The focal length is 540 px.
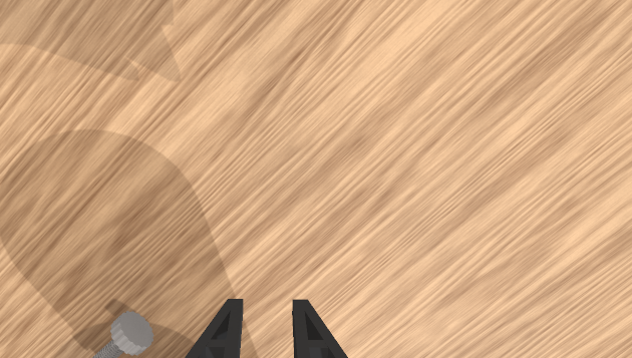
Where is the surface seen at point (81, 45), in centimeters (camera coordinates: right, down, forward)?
(-9.0, -5.1, 20.2)

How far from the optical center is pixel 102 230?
23.2 centimetres

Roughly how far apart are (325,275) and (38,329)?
0.14 metres

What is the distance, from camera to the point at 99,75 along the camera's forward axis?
0.21 m

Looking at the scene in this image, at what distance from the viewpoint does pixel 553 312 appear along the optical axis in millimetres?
262

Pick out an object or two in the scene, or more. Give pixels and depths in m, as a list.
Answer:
- bolt (124, 339): 0.232 m

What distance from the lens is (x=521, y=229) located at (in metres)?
0.24

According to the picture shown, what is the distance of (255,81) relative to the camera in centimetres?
21.2

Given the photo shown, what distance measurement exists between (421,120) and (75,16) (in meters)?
0.14

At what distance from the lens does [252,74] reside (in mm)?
211

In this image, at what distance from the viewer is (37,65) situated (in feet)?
0.67

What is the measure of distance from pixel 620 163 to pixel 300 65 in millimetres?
141

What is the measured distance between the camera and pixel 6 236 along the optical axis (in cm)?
23.0

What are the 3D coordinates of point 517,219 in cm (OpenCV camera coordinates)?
(8.8, 1.7, 24.2)
